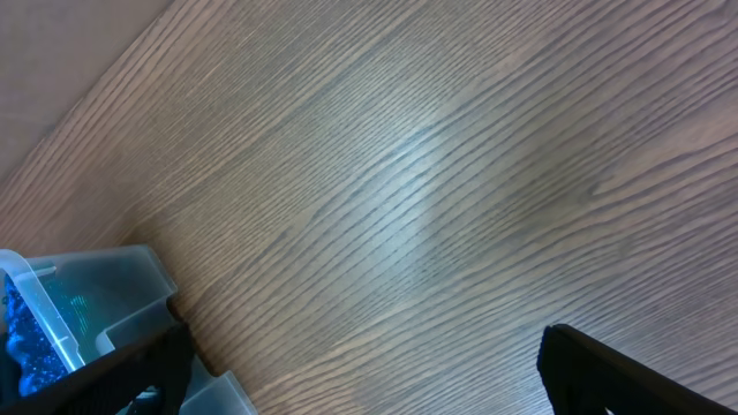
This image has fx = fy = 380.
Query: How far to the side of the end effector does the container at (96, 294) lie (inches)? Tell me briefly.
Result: Something like 9.4 in left.
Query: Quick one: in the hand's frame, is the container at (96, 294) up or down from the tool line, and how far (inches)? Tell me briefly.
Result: The gripper should go 5.4 in down.
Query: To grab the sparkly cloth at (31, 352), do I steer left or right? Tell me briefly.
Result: Easy: left.
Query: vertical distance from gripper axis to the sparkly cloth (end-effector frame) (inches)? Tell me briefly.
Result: Target offset 6.4 in down.
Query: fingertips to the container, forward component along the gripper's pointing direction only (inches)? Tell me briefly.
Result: Something like 7.6 in.
